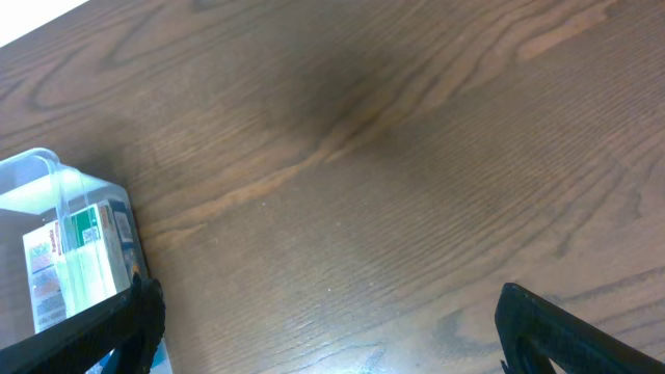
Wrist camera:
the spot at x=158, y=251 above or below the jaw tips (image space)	above
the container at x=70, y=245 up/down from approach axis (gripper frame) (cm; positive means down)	11
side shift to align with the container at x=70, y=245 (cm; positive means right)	-24
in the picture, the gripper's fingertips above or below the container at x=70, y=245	below
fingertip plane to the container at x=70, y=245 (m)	0.18
